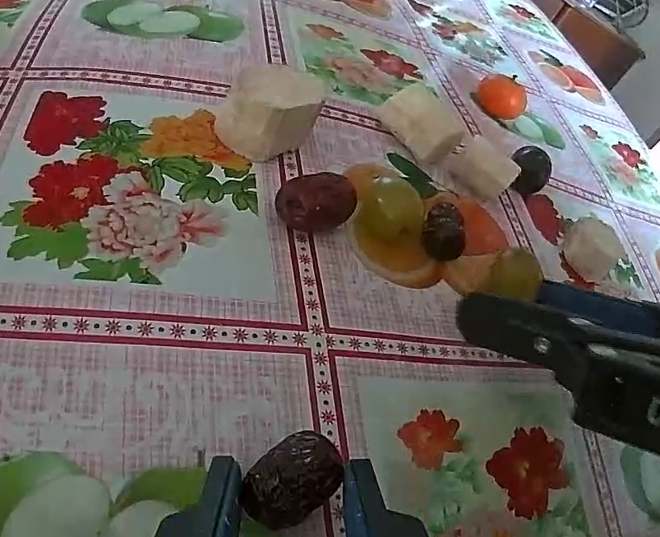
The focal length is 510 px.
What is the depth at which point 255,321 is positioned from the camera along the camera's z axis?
15.2cm

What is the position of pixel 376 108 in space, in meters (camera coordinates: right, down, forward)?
(0.025, -0.084, 0.255)

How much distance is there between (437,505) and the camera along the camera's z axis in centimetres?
13.9

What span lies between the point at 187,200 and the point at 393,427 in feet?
0.334

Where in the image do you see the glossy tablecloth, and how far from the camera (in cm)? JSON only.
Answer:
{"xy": [101, 378], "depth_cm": 12.2}

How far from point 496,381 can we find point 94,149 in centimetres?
17.1

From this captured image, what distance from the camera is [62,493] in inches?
3.97

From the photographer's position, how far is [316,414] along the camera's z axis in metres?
0.142

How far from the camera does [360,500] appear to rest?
0.312ft

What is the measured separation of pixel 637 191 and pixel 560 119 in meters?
0.084

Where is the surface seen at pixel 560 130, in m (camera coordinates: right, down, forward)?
(0.180, -0.112, 0.358)

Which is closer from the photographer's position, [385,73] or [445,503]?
[445,503]

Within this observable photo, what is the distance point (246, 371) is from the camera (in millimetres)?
141

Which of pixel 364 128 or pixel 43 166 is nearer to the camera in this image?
pixel 43 166

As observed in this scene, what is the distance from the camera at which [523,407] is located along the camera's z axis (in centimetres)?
17.7

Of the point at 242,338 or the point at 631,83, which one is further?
the point at 631,83

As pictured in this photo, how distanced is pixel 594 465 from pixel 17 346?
0.693 ft

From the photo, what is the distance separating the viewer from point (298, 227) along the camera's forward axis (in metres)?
0.174
